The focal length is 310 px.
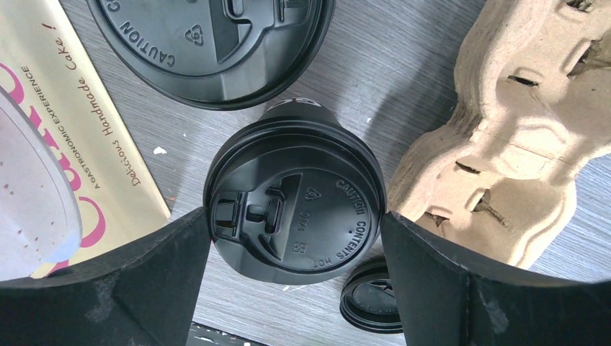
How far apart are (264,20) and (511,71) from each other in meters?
0.168

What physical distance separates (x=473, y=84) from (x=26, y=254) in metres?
0.250

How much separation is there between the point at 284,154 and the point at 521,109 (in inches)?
5.47

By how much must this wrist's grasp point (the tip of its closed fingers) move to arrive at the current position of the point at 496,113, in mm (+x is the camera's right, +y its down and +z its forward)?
(111, -53, 22)

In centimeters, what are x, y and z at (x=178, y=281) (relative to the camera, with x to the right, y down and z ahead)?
(-4.2, 3.6, 10.7)

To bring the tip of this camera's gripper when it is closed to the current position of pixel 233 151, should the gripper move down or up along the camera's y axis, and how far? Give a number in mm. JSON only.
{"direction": "up", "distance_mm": 29}

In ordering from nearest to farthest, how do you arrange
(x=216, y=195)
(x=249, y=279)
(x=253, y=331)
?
(x=216, y=195) < (x=249, y=279) < (x=253, y=331)

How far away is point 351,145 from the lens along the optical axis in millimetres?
135

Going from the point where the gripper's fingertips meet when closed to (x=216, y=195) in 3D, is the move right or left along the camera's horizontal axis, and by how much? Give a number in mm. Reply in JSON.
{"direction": "left", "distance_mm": 34}

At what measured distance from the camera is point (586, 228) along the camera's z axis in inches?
11.31

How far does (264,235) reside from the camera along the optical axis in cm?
14.2

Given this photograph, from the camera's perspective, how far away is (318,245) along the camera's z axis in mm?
144

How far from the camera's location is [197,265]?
126mm

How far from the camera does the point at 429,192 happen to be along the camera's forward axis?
0.618 ft

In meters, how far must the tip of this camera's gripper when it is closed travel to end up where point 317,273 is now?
0.031

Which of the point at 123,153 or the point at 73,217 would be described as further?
the point at 123,153

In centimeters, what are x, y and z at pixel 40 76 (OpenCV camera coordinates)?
(-15.7, -6.1, 18.5)

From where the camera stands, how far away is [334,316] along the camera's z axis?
34.8 centimetres

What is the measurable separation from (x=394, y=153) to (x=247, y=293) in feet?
0.691

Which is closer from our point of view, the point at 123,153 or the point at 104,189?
the point at 104,189

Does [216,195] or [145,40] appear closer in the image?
[145,40]

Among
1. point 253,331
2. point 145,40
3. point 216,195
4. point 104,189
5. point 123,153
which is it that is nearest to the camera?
point 145,40

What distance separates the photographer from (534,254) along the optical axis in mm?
205

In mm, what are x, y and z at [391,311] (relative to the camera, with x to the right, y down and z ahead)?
(94, 140, 325)

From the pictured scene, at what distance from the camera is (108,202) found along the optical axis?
8.69 inches

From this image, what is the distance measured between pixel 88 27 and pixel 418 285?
0.258 metres

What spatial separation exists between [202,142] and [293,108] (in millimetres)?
119
